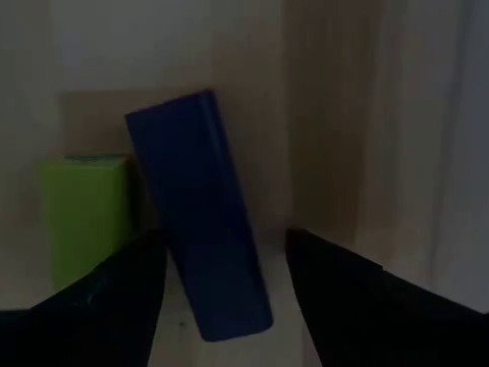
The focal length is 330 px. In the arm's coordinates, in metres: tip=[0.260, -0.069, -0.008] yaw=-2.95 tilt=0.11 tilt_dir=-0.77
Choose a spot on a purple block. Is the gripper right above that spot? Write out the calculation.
Purple block: pixel (197, 208)
Spot straight below the gripper: (229, 241)
Offset right in the image ≈ -0.010 m
Offset up in the image ≈ 0.015 m
Image right, in the arm's axes = (cos(yaw), sin(yaw)) = (cos(-2.95), sin(-2.95)) = (-0.982, -0.190)
Image up, in the arm's axes = (-sin(yaw), cos(yaw)) = (0.190, -0.982)
Move = offset right × image right + offset up × image up = -0.010 × (-0.982, -0.190) + 0.015 × (0.190, -0.982) = (0.013, -0.013) m
New position = tip + move = (0.260, -0.069) + (0.013, -0.013) = (0.273, -0.082) m
Length of the move = √(0.013² + (-0.013)²) = 0.018 m
Lined up (within 0.02 m)? 0.018 < 0.02, so yes
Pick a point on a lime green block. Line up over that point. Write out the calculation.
Lime green block: pixel (82, 220)
Spot straight below the gripper: (229, 241)
Offset right in the image ≈ -0.042 m
Offset up in the image ≈ 0.012 m
Image right, in the arm's axes = (cos(yaw), sin(yaw)) = (cos(-2.95), sin(-2.95)) = (-0.982, -0.190)
Image up, in the arm's axes = (-sin(yaw), cos(yaw)) = (0.190, -0.982)
Move = offset right × image right + offset up × image up = -0.042 × (-0.982, -0.190) + 0.012 × (0.190, -0.982) = (0.044, -0.004) m
New position = tip + move = (0.260, -0.069) + (0.044, -0.004) = (0.304, -0.073) m
Length of the move = √(0.044² + (-0.004)²) = 0.044 m
Lined up before moving (within 0.02 m)? 0.044 ≥ 0.02, so no
